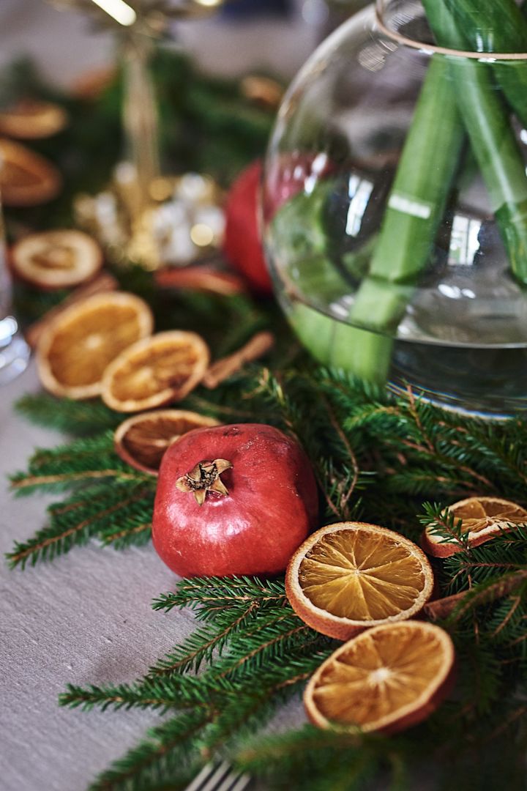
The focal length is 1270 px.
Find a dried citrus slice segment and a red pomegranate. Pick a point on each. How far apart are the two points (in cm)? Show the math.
Dried citrus slice segment: pixel (383, 680), depth ≈ 55.3 cm
Red pomegranate: pixel (233, 501), depth ≈ 60.8 cm
Difference in the image plane ≈ 9.9 cm
Depth difference = 60.8 - 55.3 = 5.5 cm
Straight-line distance = √(difference in the image plane² + depth difference²) = √(9.9² + 5.5²) = 11.3 cm
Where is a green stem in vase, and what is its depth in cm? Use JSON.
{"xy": [405, 227], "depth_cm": 66.5}
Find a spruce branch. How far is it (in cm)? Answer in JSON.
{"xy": [86, 521], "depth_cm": 68.3}
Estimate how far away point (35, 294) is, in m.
0.879
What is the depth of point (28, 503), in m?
0.718
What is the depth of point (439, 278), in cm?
66.6
